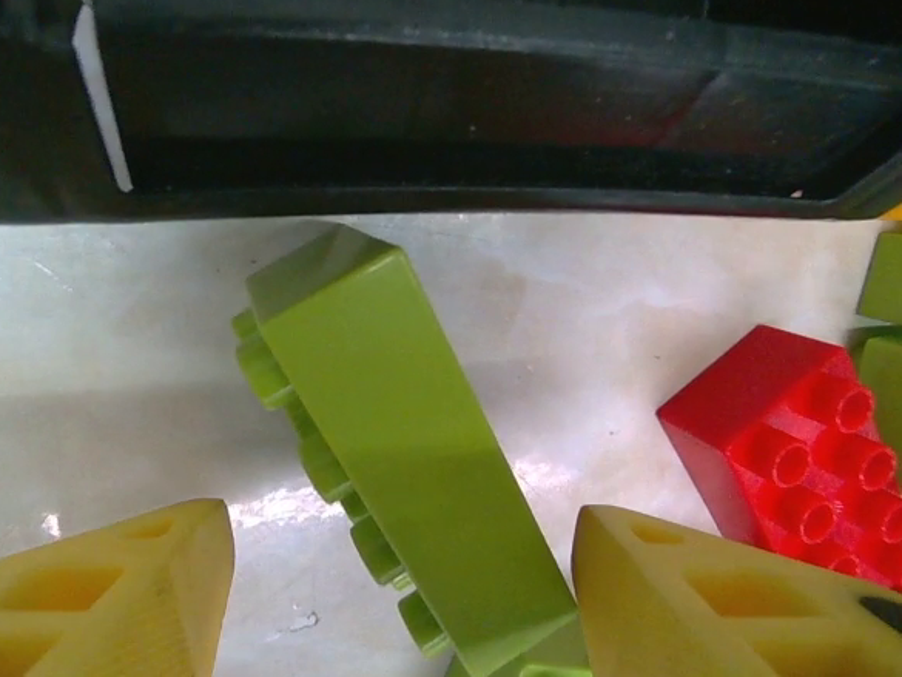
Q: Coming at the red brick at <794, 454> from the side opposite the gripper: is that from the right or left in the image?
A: right
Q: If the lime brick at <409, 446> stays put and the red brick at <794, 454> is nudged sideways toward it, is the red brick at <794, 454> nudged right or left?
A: left
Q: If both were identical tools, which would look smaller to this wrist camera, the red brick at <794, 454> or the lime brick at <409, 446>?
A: the red brick
